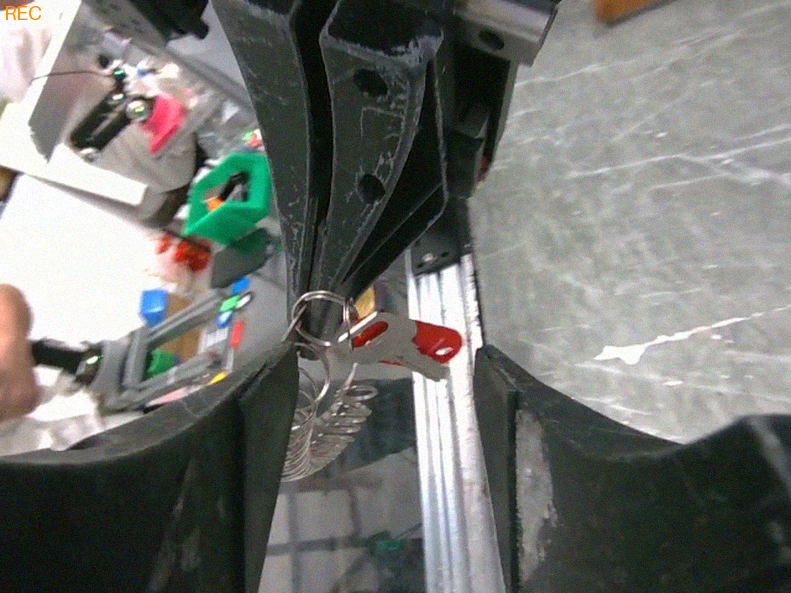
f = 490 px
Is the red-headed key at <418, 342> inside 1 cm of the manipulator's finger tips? No
